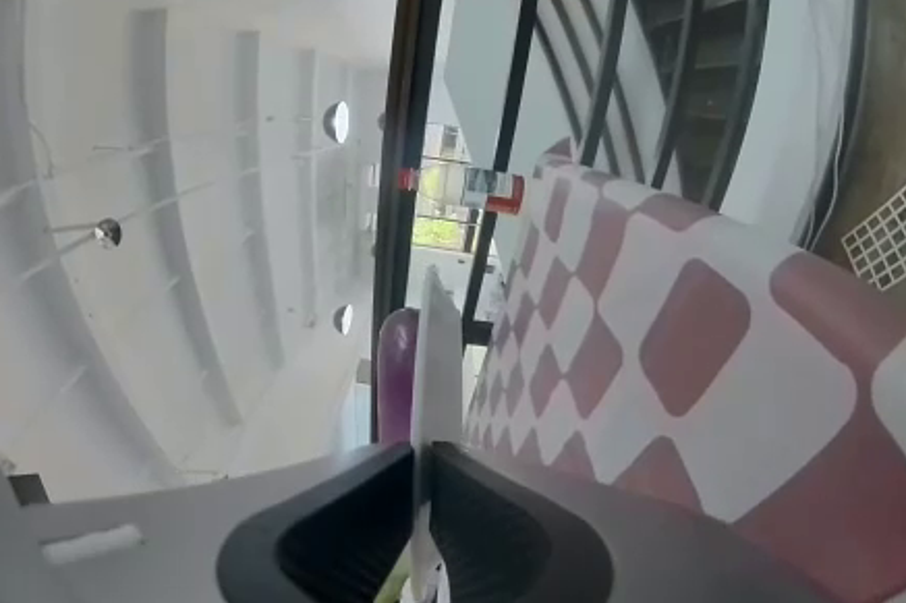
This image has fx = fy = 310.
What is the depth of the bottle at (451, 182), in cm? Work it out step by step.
Physical size ≈ 19.9 cm
Endpoints: (399, 174), (523, 195)
Size in pixels = √((523 − 399)² + (195 − 174)²) = 126 px
Depth = focal length × physical size ÷ size in pixels = 310 × 19.9 ÷ 126 = 49.0 cm
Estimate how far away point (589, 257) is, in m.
0.30
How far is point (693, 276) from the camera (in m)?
0.16
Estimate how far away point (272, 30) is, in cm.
302.7
